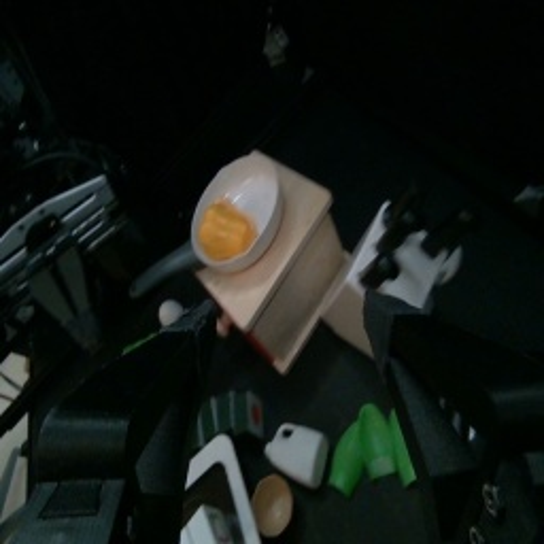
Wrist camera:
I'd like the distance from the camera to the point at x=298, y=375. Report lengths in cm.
Around 40.4 centimetres

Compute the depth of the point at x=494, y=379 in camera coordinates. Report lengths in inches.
Around 3.1 inches

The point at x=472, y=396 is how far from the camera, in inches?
Around 3.1 inches

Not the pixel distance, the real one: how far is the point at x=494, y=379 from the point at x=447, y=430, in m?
Around 0.037 metres

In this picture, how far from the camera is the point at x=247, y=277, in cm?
Around 35.6 centimetres

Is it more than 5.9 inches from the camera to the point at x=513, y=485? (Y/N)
N

